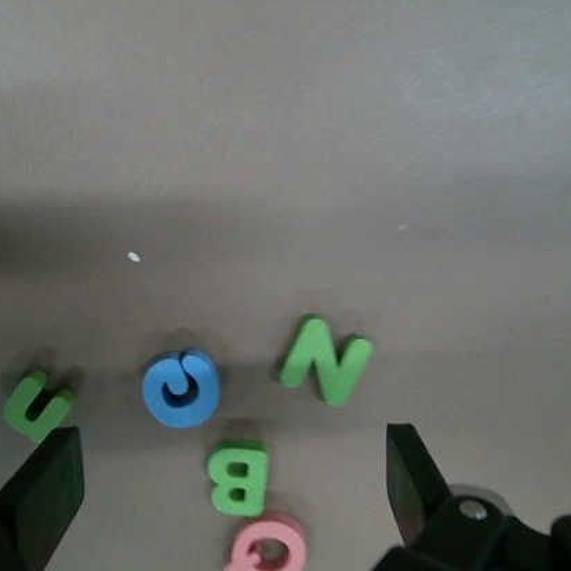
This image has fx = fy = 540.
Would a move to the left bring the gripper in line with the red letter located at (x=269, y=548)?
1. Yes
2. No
2.
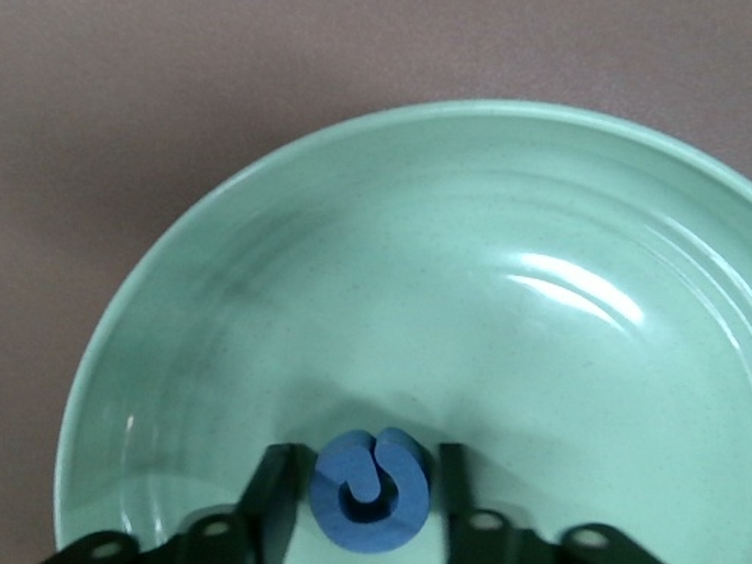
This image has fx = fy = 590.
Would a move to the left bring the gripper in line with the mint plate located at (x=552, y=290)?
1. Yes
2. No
2.
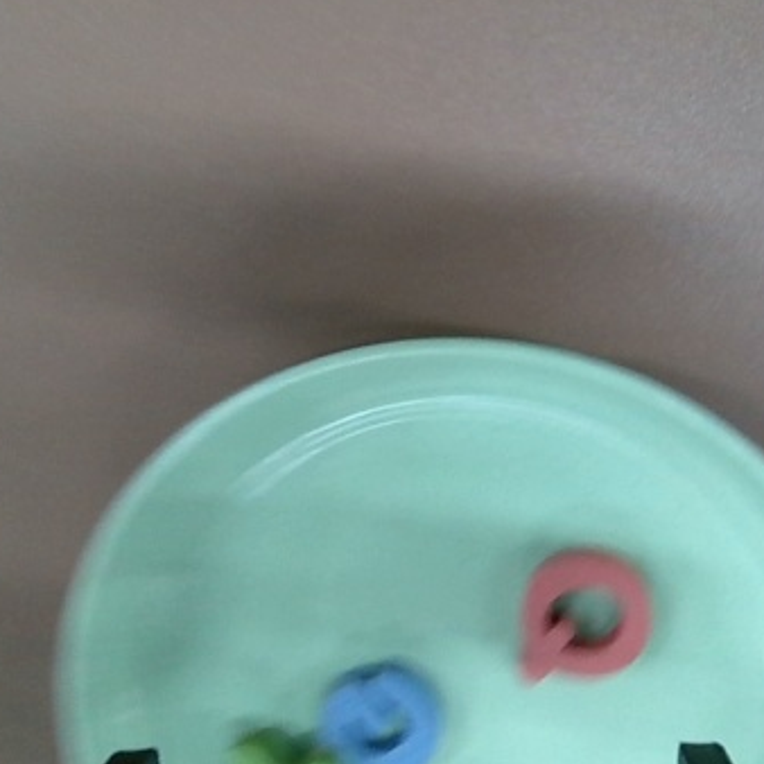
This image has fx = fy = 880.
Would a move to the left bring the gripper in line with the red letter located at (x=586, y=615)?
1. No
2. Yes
1.
